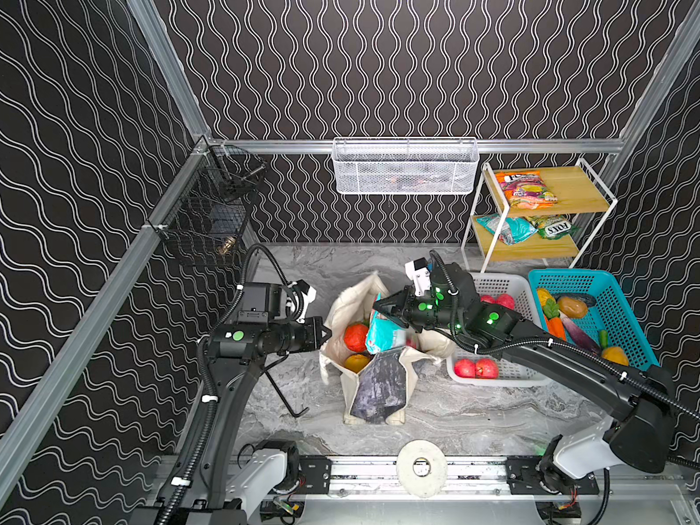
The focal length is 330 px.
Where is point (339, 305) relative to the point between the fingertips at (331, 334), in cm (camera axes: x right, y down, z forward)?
1.3, -6.1, 2.9
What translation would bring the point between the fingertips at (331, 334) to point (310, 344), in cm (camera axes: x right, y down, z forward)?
-2.1, 0.3, -10.4
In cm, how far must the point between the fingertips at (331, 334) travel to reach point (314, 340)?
10.9
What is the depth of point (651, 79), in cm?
82.5
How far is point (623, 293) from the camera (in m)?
0.960
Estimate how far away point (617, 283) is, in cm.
98.6
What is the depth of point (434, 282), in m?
0.546
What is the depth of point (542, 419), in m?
0.846
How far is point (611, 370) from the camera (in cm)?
44.8
